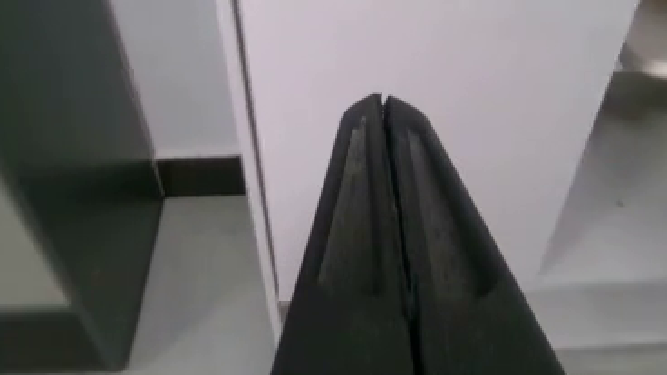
- Distance from the spot at pixel 67,149 to the spot at pixel 305,216?
A: 1046 millimetres B: 2248 millimetres C: 487 millimetres D: 226 millimetres
- D
- Checking: how far is the spot at pixel 446,78 from the spot at pixel 95,151?
A: 181 millimetres B: 371 millimetres
- B
- At what distance from the camera does the spot at pixel 588,301 appear?
A: 1396 millimetres B: 6141 millimetres C: 2928 millimetres D: 666 millimetres
- D
- Let me check the distance from the spot at pixel 454,78 to the spot at pixel 310,185.
A: 206 millimetres B: 135 millimetres C: 89 millimetres
- B
- Depth to the spot at pixel 446,78, please.
A: 609 millimetres B: 380 millimetres
- B
- Tell me how far into the scene the spot at pixel 454,78 sits, measured from the camera.
A: 380 millimetres B: 197 millimetres
- A
- Relative to the spot at pixel 310,185, how far back does the spot at pixel 67,149 sit?
A: 77 millimetres B: 40 millimetres
- A
